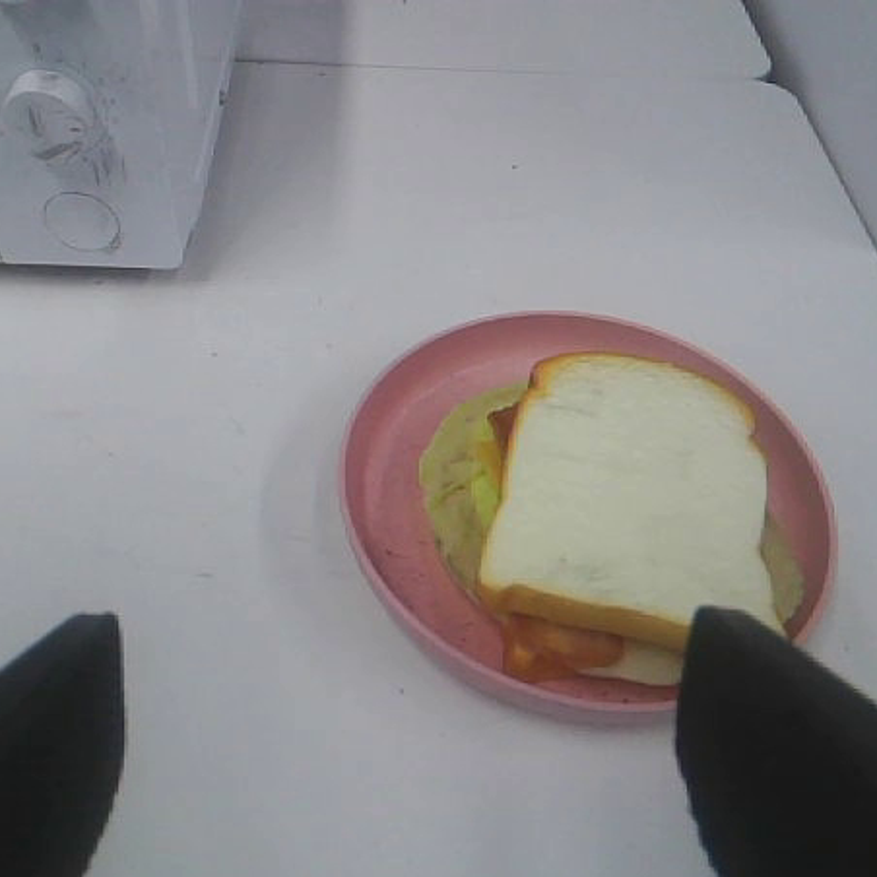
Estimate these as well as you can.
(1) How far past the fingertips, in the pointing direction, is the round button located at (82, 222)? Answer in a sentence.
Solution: The gripper's remaining advance to be level with the round button located at (82, 222) is 398 millimeters.
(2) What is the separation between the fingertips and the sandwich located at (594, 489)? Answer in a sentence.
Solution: From the end effector fingertips to the sandwich located at (594, 489) it is 276 millimeters.
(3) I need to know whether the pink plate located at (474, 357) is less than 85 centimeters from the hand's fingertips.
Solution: Yes.
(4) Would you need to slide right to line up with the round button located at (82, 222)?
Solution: No.
